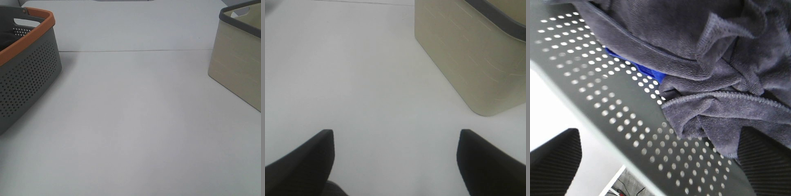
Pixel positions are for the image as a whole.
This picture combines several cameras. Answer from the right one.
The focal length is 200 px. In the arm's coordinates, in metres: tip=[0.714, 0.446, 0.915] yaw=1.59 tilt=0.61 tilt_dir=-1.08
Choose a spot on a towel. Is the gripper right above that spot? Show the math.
Towel: pixel (722, 62)
Where the gripper would land: (711, 75)
Offset right in the image ~ 0.001 m
Offset up in the image ~ 0.001 m
Image right, in the arm's axes = (cos(yaw), sin(yaw)) = (cos(1.59), sin(1.59)) = (-0.019, 1.000)
Image up, in the arm's axes = (-sin(yaw), cos(yaw)) = (-1.000, -0.019)
Move = offset right * image right + offset up * image up = 0.001 * (-0.019, 1.000) + 0.001 * (-1.000, -0.019) = (-0.001, 0.001) m
Goal = tip + move = (0.714, 0.446) + (-0.001, 0.001) = (0.713, 0.447) m
Length of the move = sqrt((-0.001)**2 + 0.001**2) = 0.001 m
Lined up (within 0.02 m)? 0.001 < 0.02, so yes
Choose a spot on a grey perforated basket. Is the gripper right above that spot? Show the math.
Grey perforated basket: pixel (612, 106)
Where the gripper would land: (711, 75)
Offset right in the image ~ -0.077 m
Offset up in the image ~ -0.036 m
Image right, in the arm's axes = (cos(yaw), sin(yaw)) = (cos(1.59), sin(1.59)) = (-0.019, 1.000)
Image up, in the arm's axes = (-sin(yaw), cos(yaw)) = (-1.000, -0.019)
Move = offset right * image right + offset up * image up = -0.077 * (-0.019, 1.000) + (-0.036) * (-1.000, -0.019) = (0.037, -0.076) m
Goal = tip + move = (0.714, 0.446) + (0.037, -0.076) = (0.751, 0.370) m
Length of the move = sqrt(0.037**2 + (-0.076)**2) = 0.085 m
Lined up (within 0.02 m)? 0.085 >= 0.02, so no
